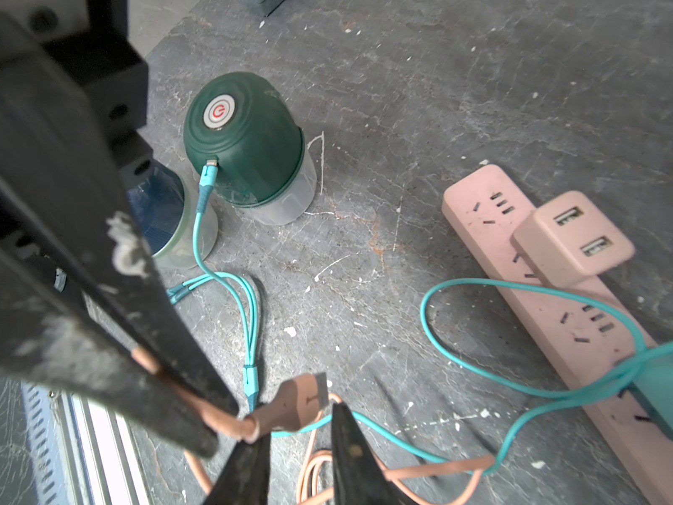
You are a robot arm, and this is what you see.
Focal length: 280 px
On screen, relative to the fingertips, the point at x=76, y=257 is higher.
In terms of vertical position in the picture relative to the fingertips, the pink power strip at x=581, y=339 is further up.
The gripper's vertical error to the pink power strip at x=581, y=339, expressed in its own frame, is 1.2 in down.
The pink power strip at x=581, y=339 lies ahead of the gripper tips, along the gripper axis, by 2.7 in.
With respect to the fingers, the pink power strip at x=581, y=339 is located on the right.
